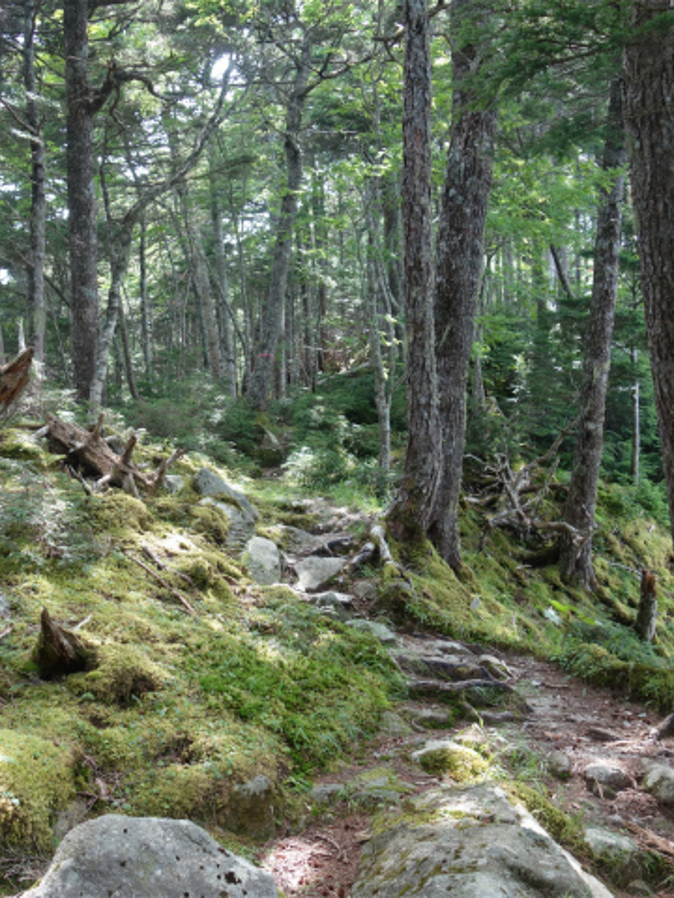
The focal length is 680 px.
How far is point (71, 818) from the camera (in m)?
2.936
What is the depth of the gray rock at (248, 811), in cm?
337.9
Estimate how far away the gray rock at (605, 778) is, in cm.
403.5
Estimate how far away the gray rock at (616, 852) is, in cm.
320.7
